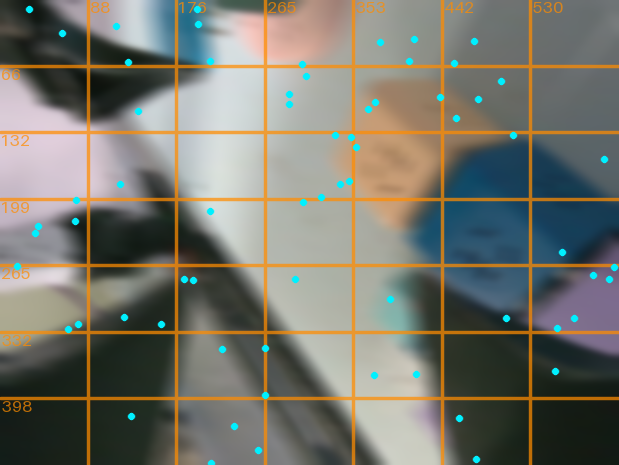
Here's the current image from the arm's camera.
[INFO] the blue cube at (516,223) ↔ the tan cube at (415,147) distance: 2.1 in.
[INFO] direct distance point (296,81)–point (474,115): 6.7 in.
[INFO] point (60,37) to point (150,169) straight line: 17.7 in.
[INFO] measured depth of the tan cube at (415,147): 7.5 in.
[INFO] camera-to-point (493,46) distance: 8.5 in.
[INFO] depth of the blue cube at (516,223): 6.7 in.
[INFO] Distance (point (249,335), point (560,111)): 16.3 in.
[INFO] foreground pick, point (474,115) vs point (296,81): Point (474,115).
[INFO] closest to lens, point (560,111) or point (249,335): Point (560,111).
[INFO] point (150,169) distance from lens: 24.5 in.
